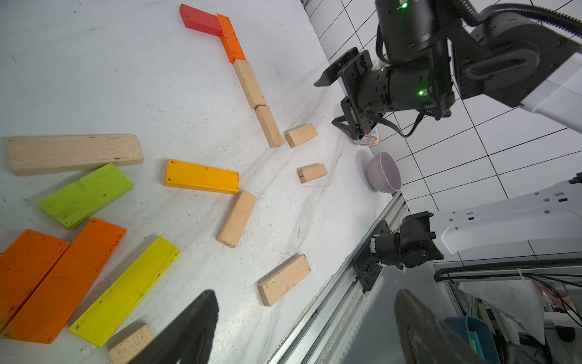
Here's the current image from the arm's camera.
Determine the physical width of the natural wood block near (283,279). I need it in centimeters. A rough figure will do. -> 3 centimeters
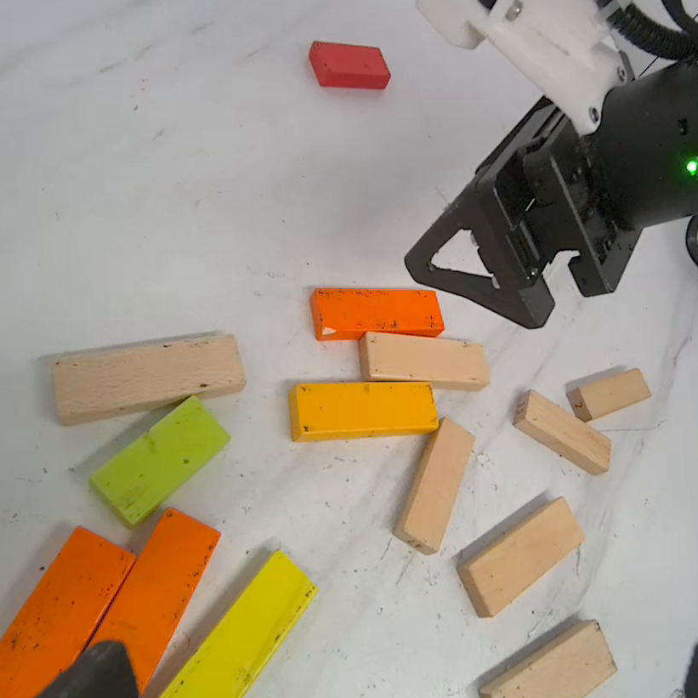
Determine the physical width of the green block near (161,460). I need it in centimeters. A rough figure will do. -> 3 centimeters
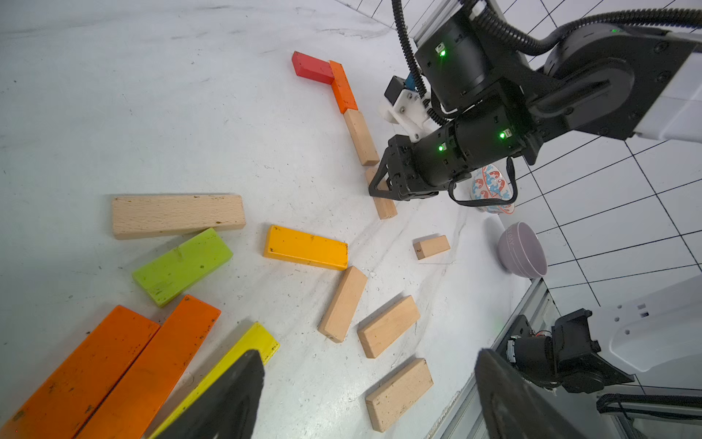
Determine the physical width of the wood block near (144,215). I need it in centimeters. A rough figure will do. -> 3 centimeters
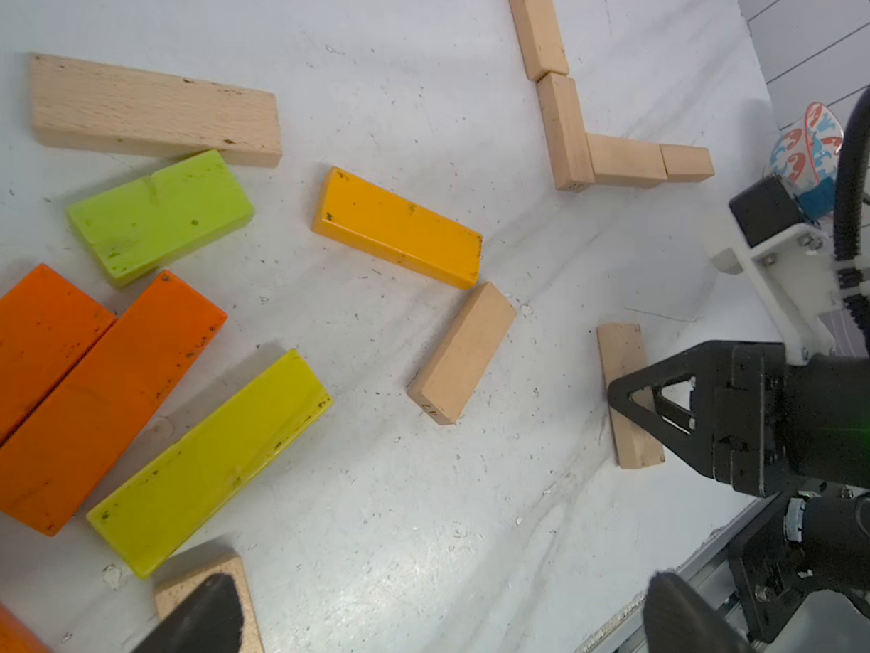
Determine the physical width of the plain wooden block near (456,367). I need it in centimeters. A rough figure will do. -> 3 centimeters
